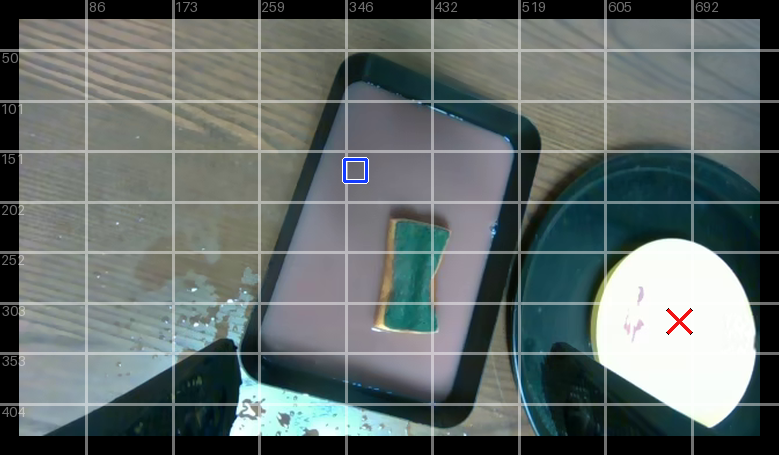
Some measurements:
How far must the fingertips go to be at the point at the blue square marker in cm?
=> 25.2 centimetres from the fingertips.
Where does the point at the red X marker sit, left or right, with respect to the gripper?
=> Right, as far as I can tell.
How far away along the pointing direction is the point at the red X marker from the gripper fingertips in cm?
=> 22.7 centimetres or so.
